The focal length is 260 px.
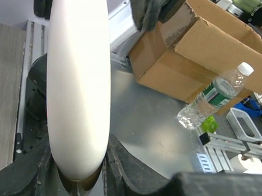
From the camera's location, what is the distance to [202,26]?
0.639 m

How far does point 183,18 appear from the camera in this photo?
2.187 ft

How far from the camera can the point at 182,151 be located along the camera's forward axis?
2.288 feet

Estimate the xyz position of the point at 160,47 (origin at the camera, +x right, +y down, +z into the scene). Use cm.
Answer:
(7.3, -13.2, 70.7)

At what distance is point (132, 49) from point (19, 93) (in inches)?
16.08

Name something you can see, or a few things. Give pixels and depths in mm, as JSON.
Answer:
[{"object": "compact", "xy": [78, 67], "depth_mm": 82}]

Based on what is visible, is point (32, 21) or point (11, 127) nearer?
point (11, 127)

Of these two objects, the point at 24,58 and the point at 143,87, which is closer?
the point at 24,58

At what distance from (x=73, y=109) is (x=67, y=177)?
0.101ft

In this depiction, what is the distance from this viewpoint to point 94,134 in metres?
0.089

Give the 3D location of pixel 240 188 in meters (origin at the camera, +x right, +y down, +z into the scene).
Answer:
(0.014, 0.012, 0.036)

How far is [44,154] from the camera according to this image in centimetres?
9.9

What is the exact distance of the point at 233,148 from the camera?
2.716 ft

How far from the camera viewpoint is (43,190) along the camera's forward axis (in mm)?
80

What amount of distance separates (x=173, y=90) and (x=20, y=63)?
0.443 meters

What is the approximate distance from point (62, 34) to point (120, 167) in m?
0.049

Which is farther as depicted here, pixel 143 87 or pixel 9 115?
pixel 143 87

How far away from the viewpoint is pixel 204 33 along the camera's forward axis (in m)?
0.654
